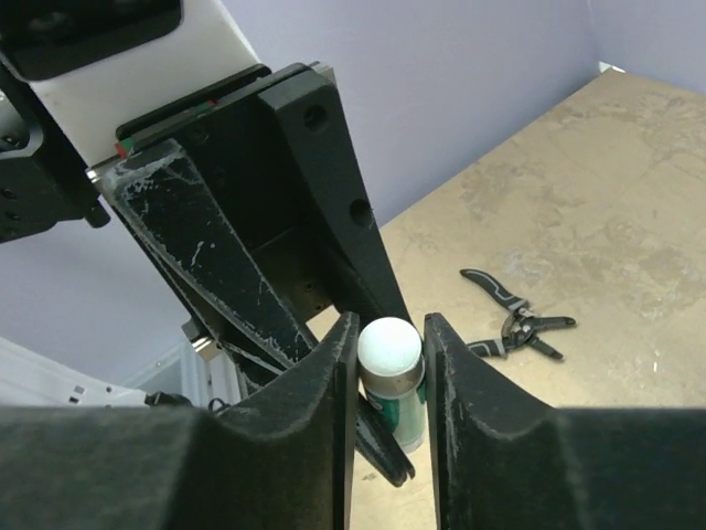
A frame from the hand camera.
Input: What depth does the camera see the spot at (498, 294) at in inches?
Output: 21.2
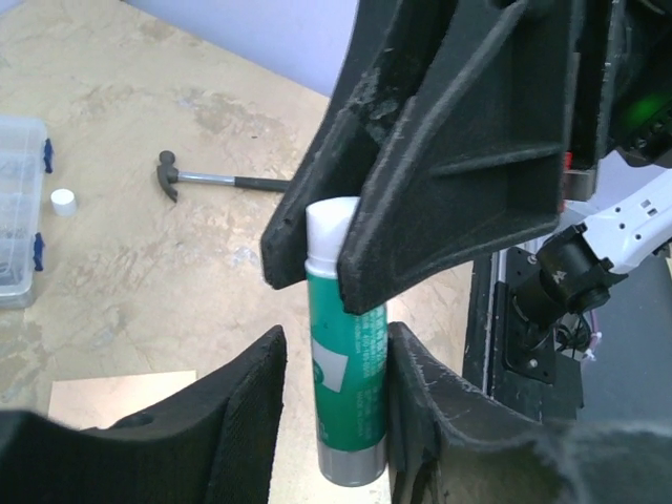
Input: What depth does the camera see the spot at (454, 360) at in inches?
Output: 20.4
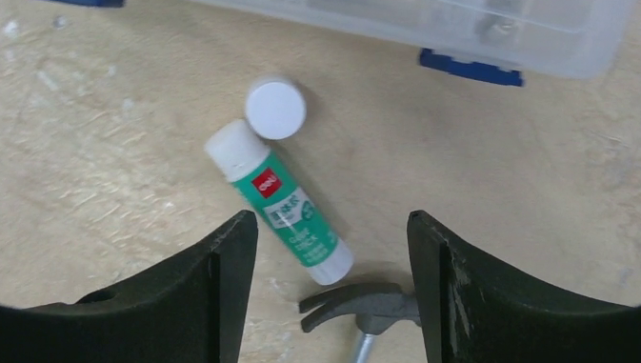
Input: What depth does the camera see the spot at (615, 165) at in inches?
Output: 7.8
